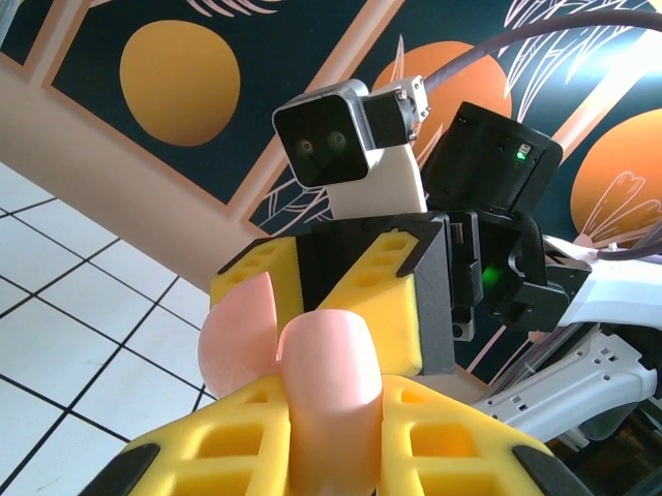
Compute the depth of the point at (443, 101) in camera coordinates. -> Close to 62.0 cm.
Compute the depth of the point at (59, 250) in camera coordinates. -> Close to 49.2 cm.
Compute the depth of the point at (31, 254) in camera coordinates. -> Close to 45.8 cm.
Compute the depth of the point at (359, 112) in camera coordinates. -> Close to 17.8 cm.
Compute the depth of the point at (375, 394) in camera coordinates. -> Close to 7.7 cm.
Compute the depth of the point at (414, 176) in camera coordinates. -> Close to 19.8 cm.
